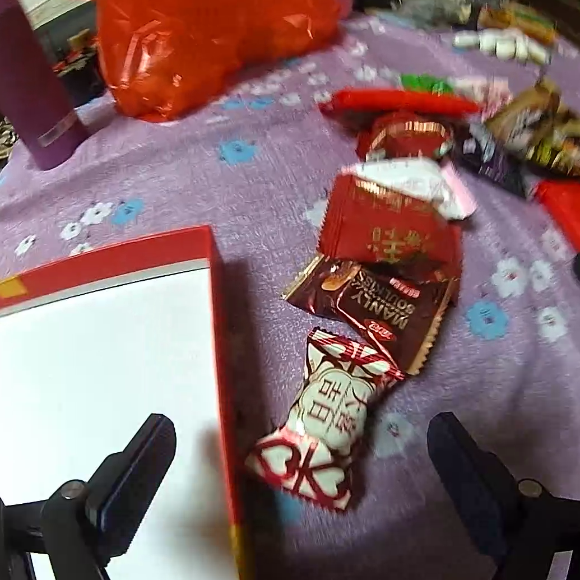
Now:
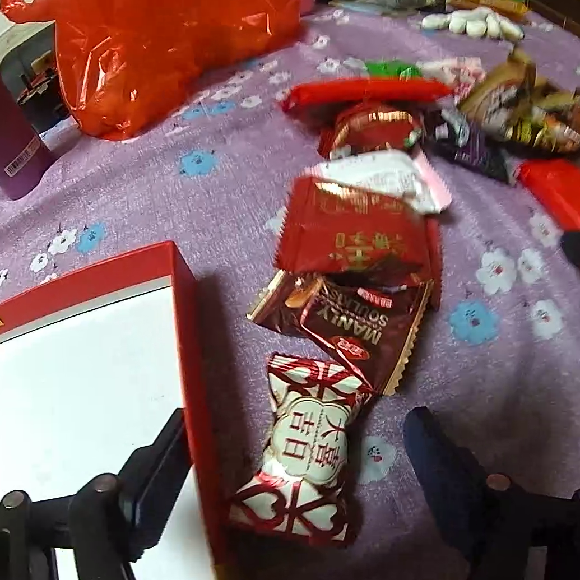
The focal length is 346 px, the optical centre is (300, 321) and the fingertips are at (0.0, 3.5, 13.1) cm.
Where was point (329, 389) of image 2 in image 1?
[359, 367]
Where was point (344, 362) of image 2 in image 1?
[374, 344]
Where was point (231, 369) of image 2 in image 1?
[263, 344]
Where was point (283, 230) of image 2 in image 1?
[325, 219]
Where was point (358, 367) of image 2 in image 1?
[386, 348]
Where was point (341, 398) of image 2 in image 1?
[369, 377]
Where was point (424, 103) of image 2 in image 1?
[454, 118]
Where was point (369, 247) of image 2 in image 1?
[401, 242]
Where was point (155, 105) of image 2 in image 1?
[196, 92]
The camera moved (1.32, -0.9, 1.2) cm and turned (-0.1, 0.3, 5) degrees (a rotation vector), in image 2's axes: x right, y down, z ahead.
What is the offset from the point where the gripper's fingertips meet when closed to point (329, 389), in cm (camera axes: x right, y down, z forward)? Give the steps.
Same point in image 1: (359, 367)
Lens distortion: small
With the camera's turn undone = (359, 367) rotated by (0.1, -0.3, -5) degrees = (361, 361)
Shift in x = 361 - 329 = 32 px
Pixels from centre = 361 - 300 = 61 px
Depth = (focal length × move right - pixels from centre × move ahead) / shift = (346 × 1.32 - 61 × 1.2) / 32 = (456.72 - 73.2) / 32 = 383.52 / 32 = 12.0 cm
Right of the camera = (x - centre x) × depth / focal length = (329 - 300) × 12.0 / 346 = 1.0 cm
Down from the camera = (y - centre y) × depth / focal length = (389 - 321) × 12.0 / 346 = 2.4 cm
Offset = (right, down, depth) - fingertips = (1.0, 2.4, 12.0) - (0.0, 3.5, 13.1) = (1.0, -1.1, -1.1) cm
Is that point where the fingertips would close? maybe
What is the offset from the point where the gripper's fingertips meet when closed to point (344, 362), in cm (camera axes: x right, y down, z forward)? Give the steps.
Same point in image 1: (374, 344)
Lens distortion: small
With the camera's turn undone = (374, 344) rotated by (0.1, -0.3, -5) degrees = (374, 337)
Shift in x = 374 - 344 = 30 px
Pixels from centre = 374 - 300 = 74 px
Depth = (focal length × move right - pixels from centre × move ahead) / shift = (346 × 1.32 - 74 × 1.2) / 30 = (456.72 - 88.8) / 30 = 367.92 / 30 = 12.3 cm
Right of the camera = (x - centre x) × depth / focal length = (344 - 300) × 12.3 / 346 = 1.6 cm
Down from the camera = (y - centre y) × depth / focal length = (362 - 321) × 12.3 / 346 = 1.5 cm
Offset = (right, down, depth) - fingertips = (1.6, 1.5, 12.3) - (0.0, 3.5, 13.1) = (1.6, -2.0, -0.8) cm
Is that point where the fingertips would close? no
